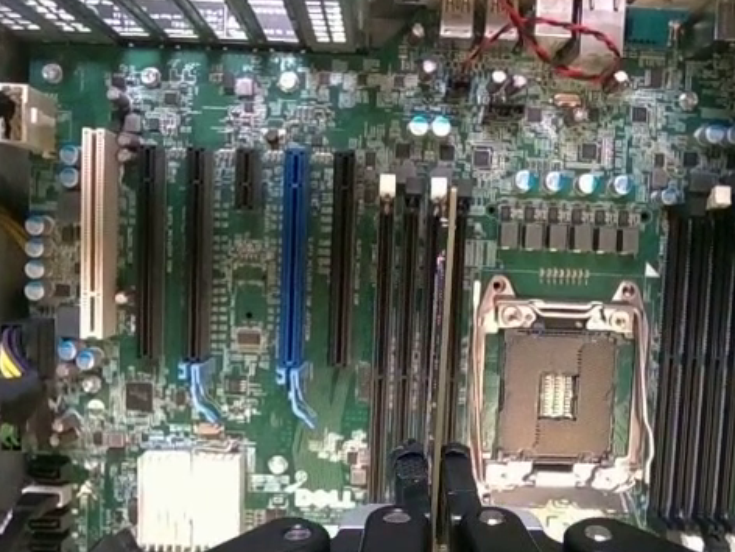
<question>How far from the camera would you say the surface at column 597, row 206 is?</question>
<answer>~260 mm</answer>
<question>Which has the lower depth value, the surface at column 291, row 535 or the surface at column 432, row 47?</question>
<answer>the surface at column 291, row 535</answer>
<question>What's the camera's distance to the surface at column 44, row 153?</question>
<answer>~258 mm</answer>
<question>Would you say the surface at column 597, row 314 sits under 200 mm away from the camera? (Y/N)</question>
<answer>N</answer>
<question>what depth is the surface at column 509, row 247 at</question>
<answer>~257 mm</answer>
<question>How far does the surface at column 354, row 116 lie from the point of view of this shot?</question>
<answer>~261 mm</answer>
